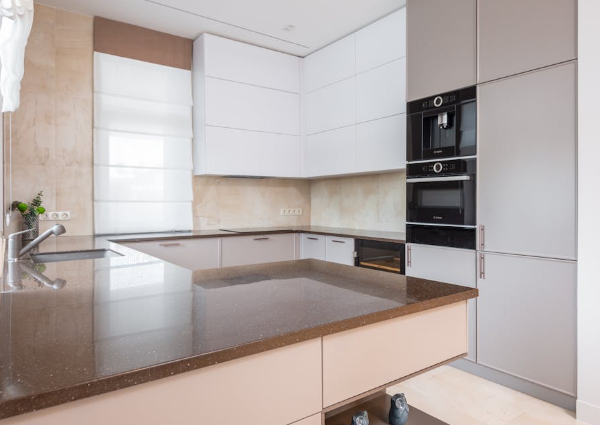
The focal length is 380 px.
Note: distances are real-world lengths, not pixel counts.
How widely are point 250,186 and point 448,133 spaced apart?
2.35 meters

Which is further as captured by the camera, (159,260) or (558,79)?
(558,79)

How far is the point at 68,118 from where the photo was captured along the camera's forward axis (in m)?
3.31

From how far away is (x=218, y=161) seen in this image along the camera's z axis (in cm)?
374

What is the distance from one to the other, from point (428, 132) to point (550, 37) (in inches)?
34.8

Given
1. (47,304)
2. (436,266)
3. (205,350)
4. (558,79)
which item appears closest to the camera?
(205,350)

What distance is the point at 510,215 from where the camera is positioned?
7.65 ft

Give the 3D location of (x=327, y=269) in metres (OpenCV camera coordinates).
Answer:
(0.11, 0.23, 1.54)

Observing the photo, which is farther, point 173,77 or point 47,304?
point 173,77

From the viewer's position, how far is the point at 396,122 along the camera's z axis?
10.6 ft

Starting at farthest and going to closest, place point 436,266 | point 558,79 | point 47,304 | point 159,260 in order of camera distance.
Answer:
point 436,266 → point 558,79 → point 159,260 → point 47,304

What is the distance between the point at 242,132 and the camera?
12.7ft

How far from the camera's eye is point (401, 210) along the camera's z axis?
3659 millimetres

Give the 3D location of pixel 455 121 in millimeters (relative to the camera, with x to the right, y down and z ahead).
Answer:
(1058, -621, 2613)

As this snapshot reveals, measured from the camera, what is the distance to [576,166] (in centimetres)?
205

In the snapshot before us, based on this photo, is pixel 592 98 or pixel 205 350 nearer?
pixel 205 350

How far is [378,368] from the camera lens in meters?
0.96

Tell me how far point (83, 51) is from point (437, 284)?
11.6ft

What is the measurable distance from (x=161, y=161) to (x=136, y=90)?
0.68 metres

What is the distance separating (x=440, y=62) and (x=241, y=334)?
2566 millimetres

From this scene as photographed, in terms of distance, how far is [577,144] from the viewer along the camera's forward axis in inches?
80.4

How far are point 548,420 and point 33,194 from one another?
3.86 m

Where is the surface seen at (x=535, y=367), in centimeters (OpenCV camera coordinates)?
(138, 91, 225)
